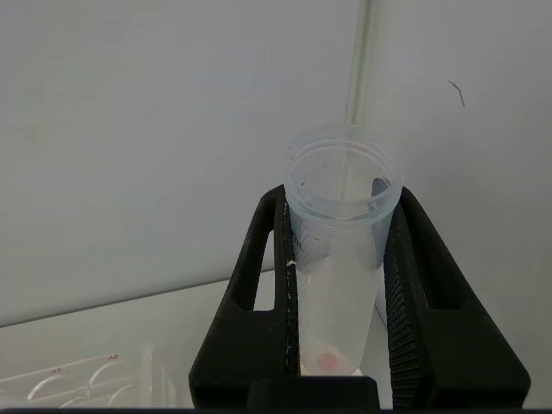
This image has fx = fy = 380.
(1) I'd like the distance from the camera to the nearly drained test tube @ (337, 252).
Solution: Approximately 6 inches.
(2) Give me the depth of the spot at (238, 201).
Solution: 14 inches.
(3) Report the point-to-point distance between the spot at (474, 345) and the spot at (204, 206).
Solution: Somewhere around 11 inches.
(4) Where along the depth axis is the spot at (474, 345), counting from the camera?
Solution: The camera is 4 inches from the spot at (474, 345).
(5) Of the spot at (295, 232) and the spot at (198, 255), which one is farther from the camera?
Solution: Probably the spot at (198, 255).
(6) Could you tell me how far apart the nearly drained test tube @ (337, 252) and the spot at (198, 255) really are?
Solution: About 10 inches.
(7) In this picture, how far from the camera is the spot at (51, 395)?
Solution: It's roughly 11 inches from the lens.
